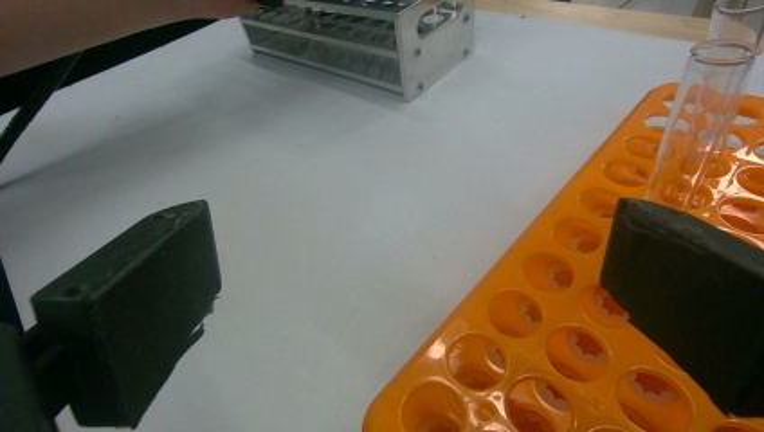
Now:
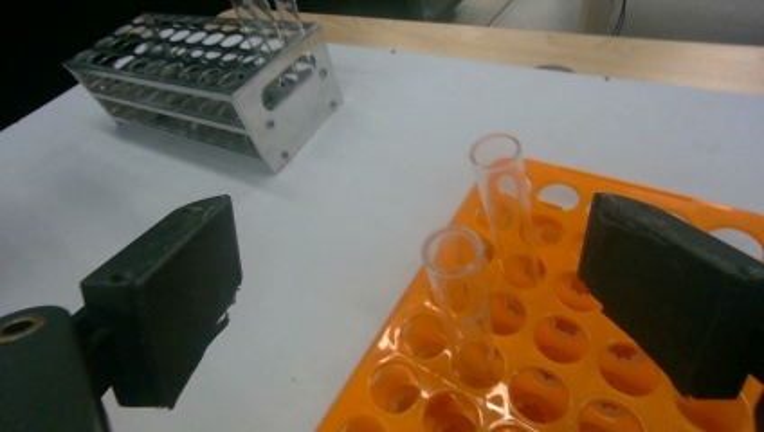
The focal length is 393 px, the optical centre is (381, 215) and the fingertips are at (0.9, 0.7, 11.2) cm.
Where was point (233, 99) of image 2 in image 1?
[396, 17]
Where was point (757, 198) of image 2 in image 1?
out of view
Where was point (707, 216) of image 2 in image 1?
out of view
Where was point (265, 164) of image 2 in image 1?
[403, 91]
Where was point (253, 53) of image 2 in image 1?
out of view
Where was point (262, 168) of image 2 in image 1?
[395, 96]
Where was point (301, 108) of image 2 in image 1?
[442, 47]
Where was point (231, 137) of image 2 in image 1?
[371, 66]
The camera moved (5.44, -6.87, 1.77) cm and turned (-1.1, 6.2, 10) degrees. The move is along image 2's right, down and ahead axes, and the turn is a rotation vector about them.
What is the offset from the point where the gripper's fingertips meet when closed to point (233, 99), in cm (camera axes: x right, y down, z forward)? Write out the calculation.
In image 1: (396, 17)
Lens distortion: small
Without the rotation = (396, 17) rotated by (1.1, -6.2, -10) degrees = (318, 10)
Disparity in y = 10 − 99 = -89 px
Pixels from centre = 10 − 215 = -205 px
Depth = (focal length × move down − pixels from centre × move ahead) / disparity = (393 × (-6.87) − (-205) × 1.77) / (-89) = (-2699.91 − (-362.85)) / (-89) = -2337.06 / (-89) = 26.3 cm
Right of the camera = (x − centre x) × depth / focal length = (233 − 381) × 26.3 / 393 = -9.9 cm
Down from the camera = (y − centre y) × depth / focal length = (99 − 215) × 26.3 / 393 = -7.8 cm
Offset = (right, down, depth) − fingertips = (-9.9, -7.8, 26.3) − (0.9, 0.7, 11.2) = (-10.8, -8.5, 15.1) cm
Would the fingertips close on that exact spot? no
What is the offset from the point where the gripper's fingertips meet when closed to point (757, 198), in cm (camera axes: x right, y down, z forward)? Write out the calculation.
In image 1: out of view, so can't triangulate
Depth ≈ 21.4 cm
Right of the camera ≈ 20.7 cm
Down from the camera ≈ -0.9 cm
Offset = (right, down, depth) − fingertips = (20.7, -0.9, 21.4) − (0.9, 0.7, 11.2) = (19.8, -1.6, 10.2) cm
Would the fingertips close on that exact spot? no
